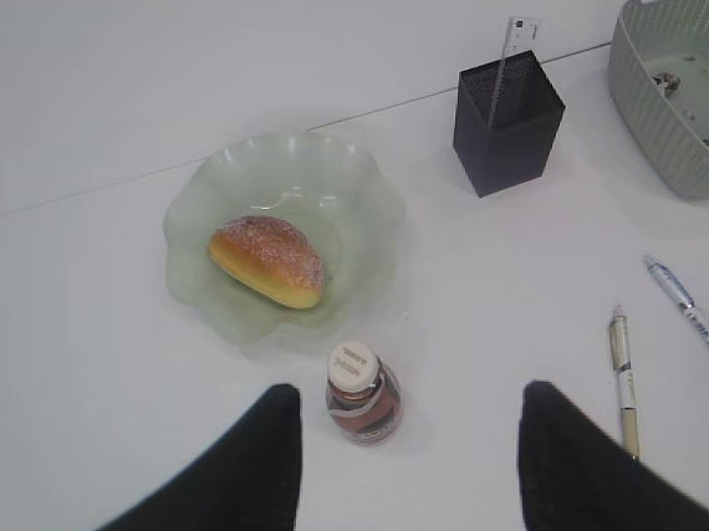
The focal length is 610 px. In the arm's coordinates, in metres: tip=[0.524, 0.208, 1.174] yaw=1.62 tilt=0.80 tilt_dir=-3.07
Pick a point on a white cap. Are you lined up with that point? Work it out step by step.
White cap: pixel (352, 367)
Where the gripper would land, going straight down: (412, 521)
Gap right in the picture ~ -0.037 m
Gap up in the picture ~ 0.081 m
Picture right, in the arm's axes = (cos(yaw), sin(yaw)) = (cos(1.62), sin(1.62)) = (-0.049, 0.999)
Picture up, in the arm's axes = (-sin(yaw), cos(yaw)) = (-0.999, -0.049)
Move = gap right * picture right + gap up * picture up = -0.037 * (-0.049, 0.999) + 0.081 * (-0.999, -0.049) = (-0.079, -0.041) m
New position = tip + move = (0.524, 0.208) + (-0.079, -0.041) = (0.445, 0.167) m
Length of the move = sqrt((-0.079)**2 + (-0.041)**2) = 0.089 m
Lined up (within 0.02 m)? 0.089 >= 0.02, so no
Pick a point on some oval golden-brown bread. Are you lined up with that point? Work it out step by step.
Oval golden-brown bread: pixel (264, 251)
Where the gripper would land, going straight down: (412, 521)
Gap right in the picture ~ -0.129 m
Gap up in the picture ~ 0.212 m
Picture right, in the arm's axes = (cos(yaw), sin(yaw)) = (cos(1.62), sin(1.62)) = (-0.049, 0.999)
Picture up, in the arm's axes = (-sin(yaw), cos(yaw)) = (-0.999, -0.049)
Move = gap right * picture right + gap up * picture up = -0.129 * (-0.049, 0.999) + 0.212 * (-0.999, -0.049) = (-0.205, -0.139) m
New position = tip + move = (0.524, 0.208) + (-0.205, -0.139) = (0.319, 0.069) m
Length of the move = sqrt((-0.205)**2 + (-0.139)**2) = 0.248 m
Lined up (within 0.02 m)? 0.248 >= 0.02, so no
